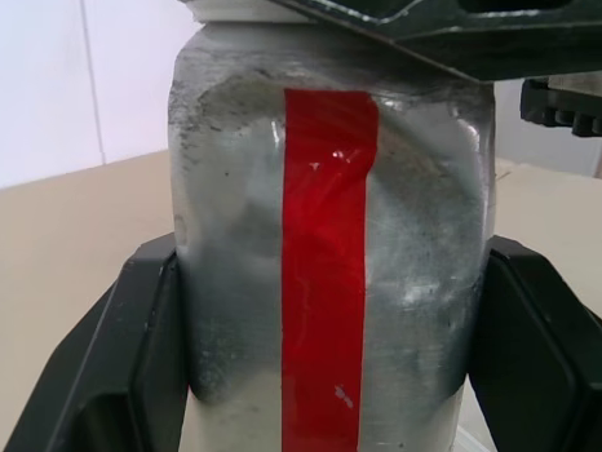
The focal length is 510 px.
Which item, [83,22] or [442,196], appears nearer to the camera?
[442,196]

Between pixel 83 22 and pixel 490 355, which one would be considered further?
pixel 83 22

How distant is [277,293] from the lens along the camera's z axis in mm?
71

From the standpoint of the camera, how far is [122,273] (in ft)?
0.25

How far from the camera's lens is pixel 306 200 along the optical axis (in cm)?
6.7

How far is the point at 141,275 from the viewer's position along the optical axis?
0.08 meters

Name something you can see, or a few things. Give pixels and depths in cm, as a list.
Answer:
- jar (332, 332): 7.2 cm

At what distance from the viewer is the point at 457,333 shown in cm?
7.9

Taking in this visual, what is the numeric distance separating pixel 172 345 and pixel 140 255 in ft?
0.05

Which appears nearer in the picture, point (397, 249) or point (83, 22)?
point (397, 249)

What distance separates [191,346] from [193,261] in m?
0.02

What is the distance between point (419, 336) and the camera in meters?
0.07

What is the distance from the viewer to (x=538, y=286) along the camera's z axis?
0.07 metres

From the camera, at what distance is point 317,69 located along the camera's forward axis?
6.3 cm

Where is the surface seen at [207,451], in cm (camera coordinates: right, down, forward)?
(-1.6, 3.9, 8.8)

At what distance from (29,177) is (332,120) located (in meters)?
0.57

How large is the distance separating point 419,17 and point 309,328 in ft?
0.14

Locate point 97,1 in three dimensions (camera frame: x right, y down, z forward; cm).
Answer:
(-22.4, -24.8, 54.2)
